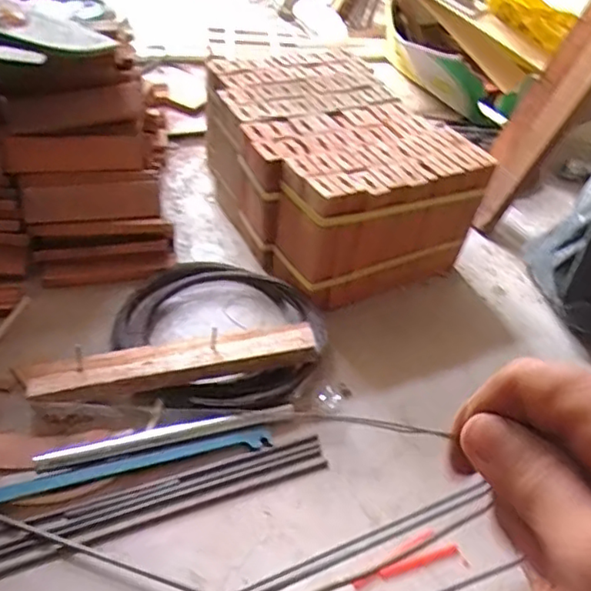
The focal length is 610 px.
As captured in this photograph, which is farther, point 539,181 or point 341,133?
point 539,181

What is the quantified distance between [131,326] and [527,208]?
3.080 feet

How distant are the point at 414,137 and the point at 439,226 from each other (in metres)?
0.170

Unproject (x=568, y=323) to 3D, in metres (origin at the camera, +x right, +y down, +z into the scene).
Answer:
(0.478, 0.049, 1.069)

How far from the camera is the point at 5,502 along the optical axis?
2.438ft

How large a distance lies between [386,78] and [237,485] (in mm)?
1442

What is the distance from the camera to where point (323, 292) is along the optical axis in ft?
3.452

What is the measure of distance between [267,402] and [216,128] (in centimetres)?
71.9

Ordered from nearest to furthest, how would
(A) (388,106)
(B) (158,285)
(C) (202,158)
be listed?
1. (B) (158,285)
2. (A) (388,106)
3. (C) (202,158)

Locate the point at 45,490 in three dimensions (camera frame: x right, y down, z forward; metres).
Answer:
(-0.312, 0.243, 0.761)

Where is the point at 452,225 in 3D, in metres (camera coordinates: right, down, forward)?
(0.291, -0.129, 1.132)

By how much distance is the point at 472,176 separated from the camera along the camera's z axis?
3.430ft

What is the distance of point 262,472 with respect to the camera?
83.5 cm

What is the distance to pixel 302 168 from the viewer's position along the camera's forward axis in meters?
1.001

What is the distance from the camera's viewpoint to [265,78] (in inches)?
51.04

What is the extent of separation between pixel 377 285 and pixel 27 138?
678 mm

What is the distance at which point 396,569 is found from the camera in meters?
0.751

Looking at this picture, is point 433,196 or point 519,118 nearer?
point 433,196

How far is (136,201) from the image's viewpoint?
114.2cm

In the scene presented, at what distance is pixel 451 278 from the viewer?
3.943 feet

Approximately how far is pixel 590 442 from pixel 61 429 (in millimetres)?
784

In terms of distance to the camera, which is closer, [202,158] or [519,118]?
[519,118]

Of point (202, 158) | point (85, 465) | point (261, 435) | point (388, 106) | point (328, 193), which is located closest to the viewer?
point (85, 465)
